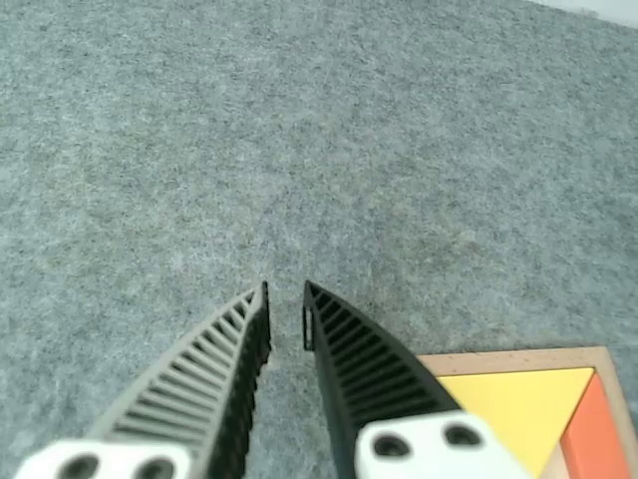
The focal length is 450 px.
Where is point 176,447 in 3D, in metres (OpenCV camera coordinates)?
(-0.022, 0.032, 0.071)

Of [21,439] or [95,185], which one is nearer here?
[21,439]

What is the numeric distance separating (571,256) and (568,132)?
0.306ft

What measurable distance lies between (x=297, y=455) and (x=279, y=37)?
0.24 m

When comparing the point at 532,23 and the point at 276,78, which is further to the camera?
the point at 532,23

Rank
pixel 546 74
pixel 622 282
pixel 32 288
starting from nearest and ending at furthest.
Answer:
pixel 32 288, pixel 622 282, pixel 546 74

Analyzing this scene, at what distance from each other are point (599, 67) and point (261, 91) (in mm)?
255

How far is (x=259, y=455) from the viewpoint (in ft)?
0.62

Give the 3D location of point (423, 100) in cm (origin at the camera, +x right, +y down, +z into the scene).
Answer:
(6.8, -9.0, 28.9)

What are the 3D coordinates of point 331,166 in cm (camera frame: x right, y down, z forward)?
(0.8, -4.2, 25.6)

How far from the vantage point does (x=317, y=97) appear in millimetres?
275

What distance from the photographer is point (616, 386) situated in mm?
220

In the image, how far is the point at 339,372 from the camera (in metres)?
0.10

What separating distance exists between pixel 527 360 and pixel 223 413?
0.18 m

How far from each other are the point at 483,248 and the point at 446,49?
0.15 meters

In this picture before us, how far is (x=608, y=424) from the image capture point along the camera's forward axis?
0.21m

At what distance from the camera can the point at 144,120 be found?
0.25 meters

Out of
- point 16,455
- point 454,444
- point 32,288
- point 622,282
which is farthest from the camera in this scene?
point 622,282

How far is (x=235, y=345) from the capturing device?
10.3cm

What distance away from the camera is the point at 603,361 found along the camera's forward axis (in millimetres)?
225

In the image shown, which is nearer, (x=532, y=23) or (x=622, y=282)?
(x=622, y=282)

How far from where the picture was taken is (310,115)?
0.27m

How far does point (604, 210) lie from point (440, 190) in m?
0.11
